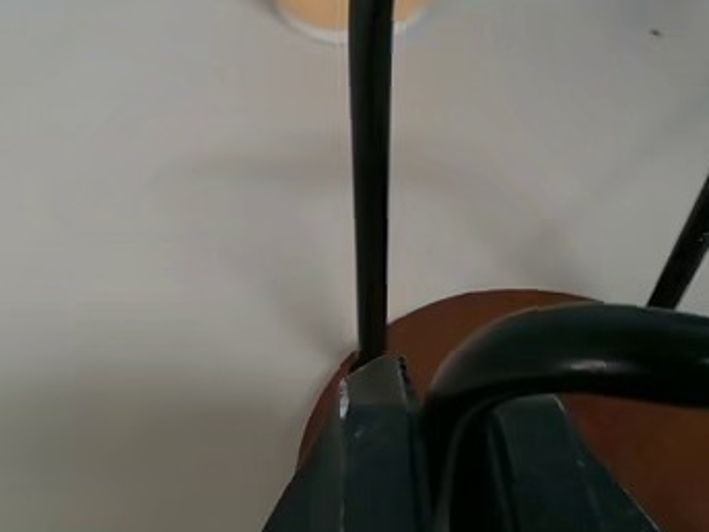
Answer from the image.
In camera coordinates, the spot at 114,211 has a depth of 0.236 metres.
The spot at 233,25 sits 0.291 metres from the camera.
As far as I can tell, the spot at 213,188 is 0.241 metres from the camera.
The segment joining the spot at 623,83 and the spot at 631,25 has a length of 0.031 metres.
In camera coordinates, the spot at 623,83 has a depth of 0.269 metres.
